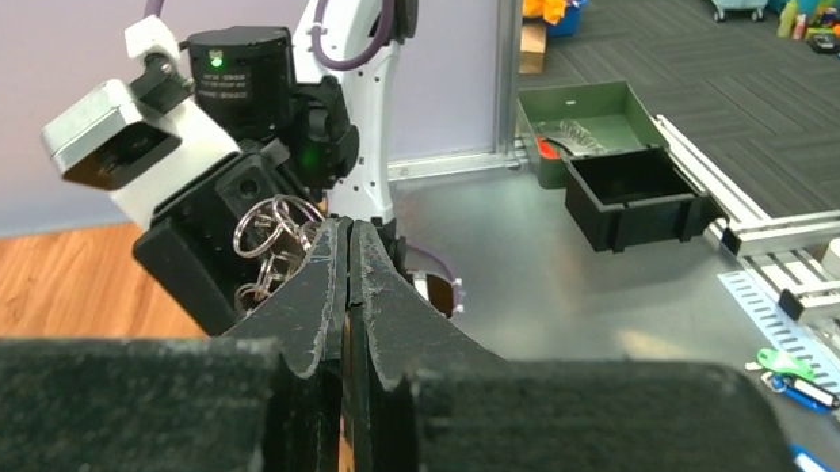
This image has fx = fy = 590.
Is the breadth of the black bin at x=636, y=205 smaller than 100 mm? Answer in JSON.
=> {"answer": false}
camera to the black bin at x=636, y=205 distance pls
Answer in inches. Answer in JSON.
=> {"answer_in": 28.1}
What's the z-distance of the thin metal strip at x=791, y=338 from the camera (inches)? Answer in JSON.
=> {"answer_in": 24.7}
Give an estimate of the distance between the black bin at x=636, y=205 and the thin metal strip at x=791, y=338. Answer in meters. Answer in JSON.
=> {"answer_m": 0.208}
